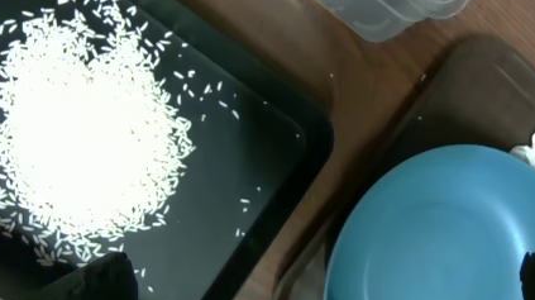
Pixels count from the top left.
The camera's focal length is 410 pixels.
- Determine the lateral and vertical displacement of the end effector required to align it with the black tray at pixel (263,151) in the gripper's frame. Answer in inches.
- 1.7 inches left; 2.8 inches down
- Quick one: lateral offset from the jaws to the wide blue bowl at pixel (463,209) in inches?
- 4.2 inches right
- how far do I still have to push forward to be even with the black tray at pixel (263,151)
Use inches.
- 7.2 inches
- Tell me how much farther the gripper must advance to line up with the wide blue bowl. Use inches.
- 7.5 inches
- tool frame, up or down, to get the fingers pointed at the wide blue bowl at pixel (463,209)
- down
